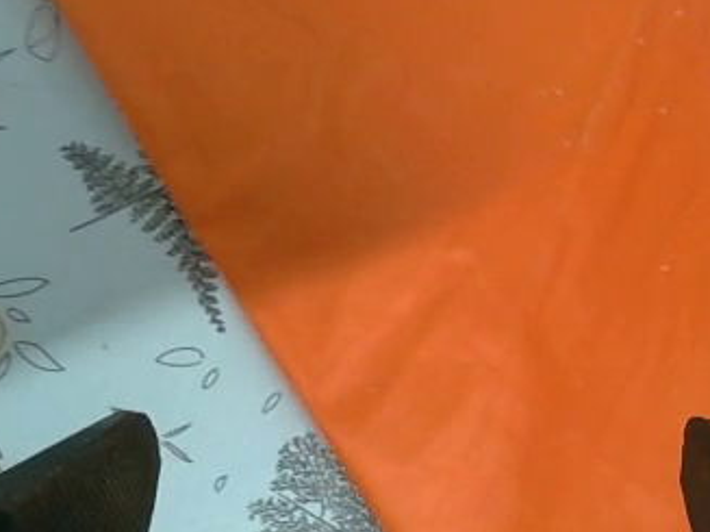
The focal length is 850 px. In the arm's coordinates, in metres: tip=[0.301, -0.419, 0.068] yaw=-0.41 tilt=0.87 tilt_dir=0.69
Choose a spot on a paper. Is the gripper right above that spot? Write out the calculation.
Paper: pixel (591, 127)
Going straight down, the gripper lands at: (309, 383)
Offset right in the picture ≈ 0.077 m
Offset up in the picture ≈ 0.062 m
Picture right, in the arm's axes = (cos(yaw), sin(yaw)) = (cos(-0.41), sin(-0.41)) = (0.917, -0.399)
Picture up, in the arm's axes = (-sin(yaw), cos(yaw)) = (0.399, 0.917)
Move = offset right * picture right + offset up * picture up = 0.077 * (0.917, -0.399) + 0.062 * (0.399, 0.917) = (0.095, 0.026) m
New position = tip + move = (0.301, -0.419) + (0.095, 0.026) = (0.396, -0.393) m
Distance to move = sqrt(0.095^2 + 0.026^2) = 0.098 m
Lined up (within 0.02 m)? 0.098 >= 0.02, so no
